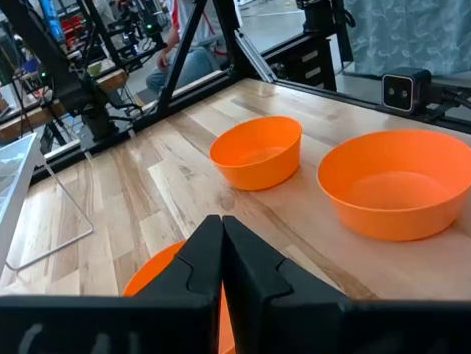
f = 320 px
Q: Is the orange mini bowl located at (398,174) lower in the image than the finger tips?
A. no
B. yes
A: A
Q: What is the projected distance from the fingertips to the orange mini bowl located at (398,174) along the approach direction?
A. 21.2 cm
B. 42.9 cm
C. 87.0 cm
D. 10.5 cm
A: A
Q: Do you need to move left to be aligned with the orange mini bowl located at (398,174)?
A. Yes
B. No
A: B
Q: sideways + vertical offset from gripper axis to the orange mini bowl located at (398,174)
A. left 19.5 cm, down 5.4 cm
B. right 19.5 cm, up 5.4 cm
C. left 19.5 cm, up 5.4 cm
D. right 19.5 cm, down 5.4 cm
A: D
